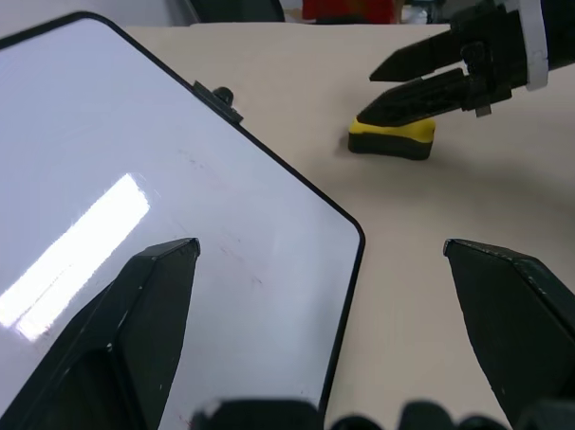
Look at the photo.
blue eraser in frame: no
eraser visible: yes
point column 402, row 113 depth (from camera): 26 centimetres
